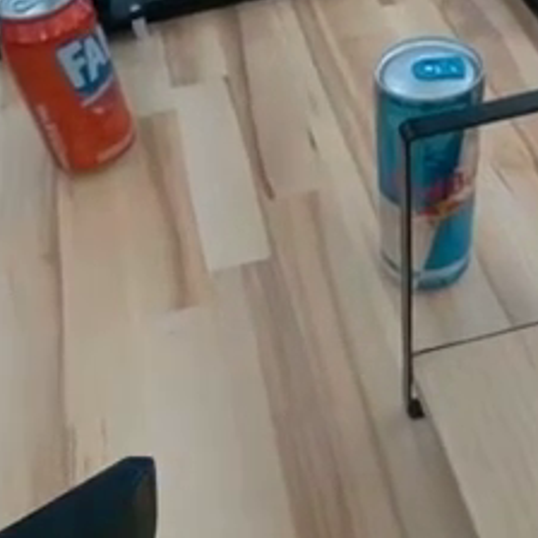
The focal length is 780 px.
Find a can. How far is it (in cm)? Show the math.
Pixel: (56, 56)
Endpoints: (17, 86), (110, 52)
Apparent span = √((110 − 17)² + (86 − 52)²) = 99 px
True span ≈ 6.4 cm
Distance from the camera = focal length × true span / apparent span = 780 × 6.4 / 99 = 50.4 cm
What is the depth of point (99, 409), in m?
0.439
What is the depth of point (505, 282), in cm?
46.0
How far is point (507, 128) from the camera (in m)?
0.543
